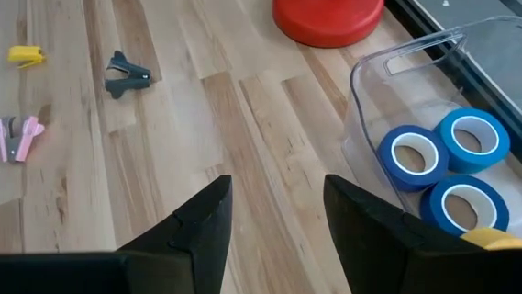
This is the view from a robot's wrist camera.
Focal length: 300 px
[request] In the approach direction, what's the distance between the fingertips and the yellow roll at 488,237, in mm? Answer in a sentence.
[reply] The forward distance from the fingertips along the gripper's axis to the yellow roll at 488,237 is 86 mm.
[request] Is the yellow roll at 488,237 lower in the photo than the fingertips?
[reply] Yes.
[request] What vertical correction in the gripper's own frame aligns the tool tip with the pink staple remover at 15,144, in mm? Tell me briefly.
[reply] You'd move 73 mm down.
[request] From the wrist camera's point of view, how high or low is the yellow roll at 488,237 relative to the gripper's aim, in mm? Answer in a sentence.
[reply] In the tool frame, the up-or-down offset from the tool line to the yellow roll at 488,237 is 95 mm down.
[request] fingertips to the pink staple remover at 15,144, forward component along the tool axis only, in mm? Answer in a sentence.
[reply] Ignoring sideways offset, the pink staple remover at 15,144 is ahead of the fingertips along the tool axis by 215 mm.
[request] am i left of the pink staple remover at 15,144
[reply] no
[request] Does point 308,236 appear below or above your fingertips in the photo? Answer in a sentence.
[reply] In the photo, point 308,236 is below the fingertips.
